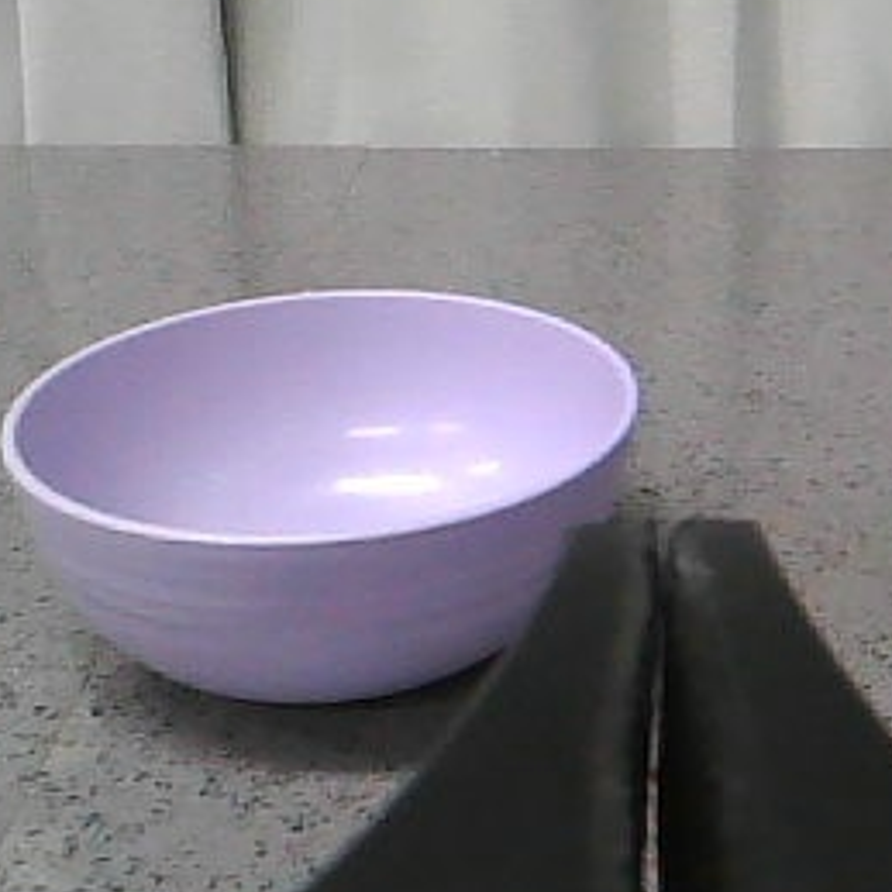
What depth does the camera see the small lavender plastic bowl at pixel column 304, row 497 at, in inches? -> roughly 16 inches
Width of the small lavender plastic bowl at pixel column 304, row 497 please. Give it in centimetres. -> roughly 11 centimetres
